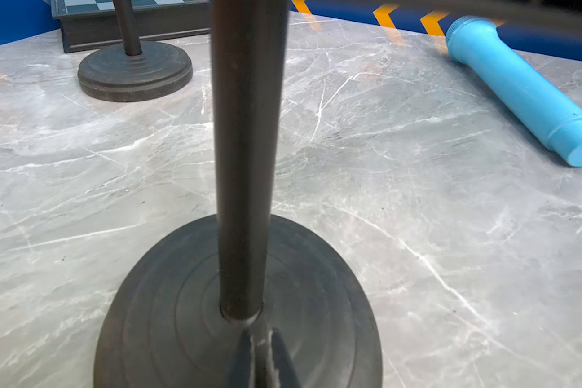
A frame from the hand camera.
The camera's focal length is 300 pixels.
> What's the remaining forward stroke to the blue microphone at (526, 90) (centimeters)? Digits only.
20.5
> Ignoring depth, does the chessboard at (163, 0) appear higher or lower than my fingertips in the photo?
higher
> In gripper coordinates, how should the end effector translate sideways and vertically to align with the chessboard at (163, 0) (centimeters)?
left: 13.5, up: 9.9
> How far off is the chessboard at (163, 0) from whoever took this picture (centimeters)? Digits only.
41.2
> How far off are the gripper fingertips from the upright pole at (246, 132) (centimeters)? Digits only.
6.5
